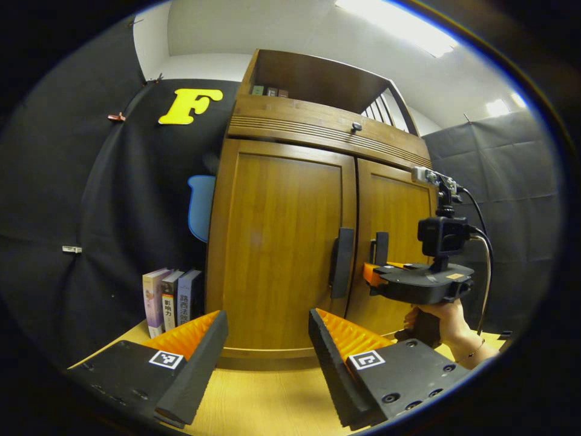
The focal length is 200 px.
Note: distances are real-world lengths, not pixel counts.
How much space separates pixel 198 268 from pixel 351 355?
73.7 centimetres

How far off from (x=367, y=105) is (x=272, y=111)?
0.717 meters

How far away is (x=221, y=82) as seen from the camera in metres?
0.800

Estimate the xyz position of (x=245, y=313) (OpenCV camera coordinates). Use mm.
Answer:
(-81, 208, 321)

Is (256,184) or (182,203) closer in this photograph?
(256,184)

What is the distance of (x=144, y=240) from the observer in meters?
0.604

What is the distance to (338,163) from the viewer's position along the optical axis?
39.2 centimetres

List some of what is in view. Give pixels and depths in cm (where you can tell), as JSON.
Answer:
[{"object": "black cloth wall", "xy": [82, 199]}, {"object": "floor", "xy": [258, 399]}, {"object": "cabinet", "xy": [276, 242], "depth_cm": 35.1}]

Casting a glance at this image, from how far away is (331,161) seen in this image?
389 millimetres

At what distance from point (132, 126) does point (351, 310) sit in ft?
3.778

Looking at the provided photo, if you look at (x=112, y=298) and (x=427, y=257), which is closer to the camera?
(x=427, y=257)

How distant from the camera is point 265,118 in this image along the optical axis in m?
0.369

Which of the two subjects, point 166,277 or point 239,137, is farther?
point 166,277

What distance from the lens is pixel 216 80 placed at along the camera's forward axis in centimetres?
79.1

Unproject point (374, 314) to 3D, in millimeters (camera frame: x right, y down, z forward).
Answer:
(207, 254, 375)

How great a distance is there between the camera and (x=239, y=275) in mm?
327

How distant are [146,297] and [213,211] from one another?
340 mm

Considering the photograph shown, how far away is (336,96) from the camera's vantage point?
761mm
